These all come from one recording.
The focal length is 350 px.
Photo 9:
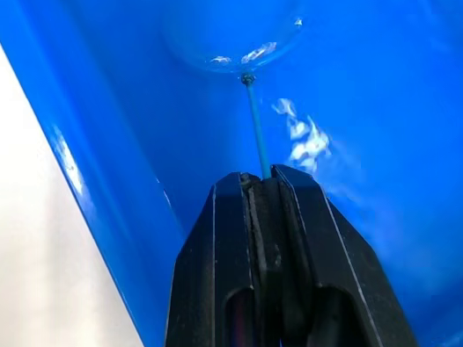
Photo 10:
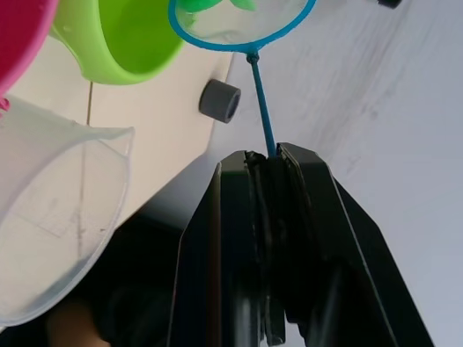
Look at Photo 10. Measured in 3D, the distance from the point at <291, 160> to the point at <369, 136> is 22 inches.
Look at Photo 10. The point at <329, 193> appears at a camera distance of 3 inches.
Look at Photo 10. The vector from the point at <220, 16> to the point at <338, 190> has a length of 6 inches.
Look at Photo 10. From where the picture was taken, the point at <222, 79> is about 23 inches away.
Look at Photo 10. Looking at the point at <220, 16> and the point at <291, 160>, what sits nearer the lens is the point at <291, 160>.
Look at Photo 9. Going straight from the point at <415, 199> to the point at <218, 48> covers 4 inches.
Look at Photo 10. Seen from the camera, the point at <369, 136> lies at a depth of 23 inches.
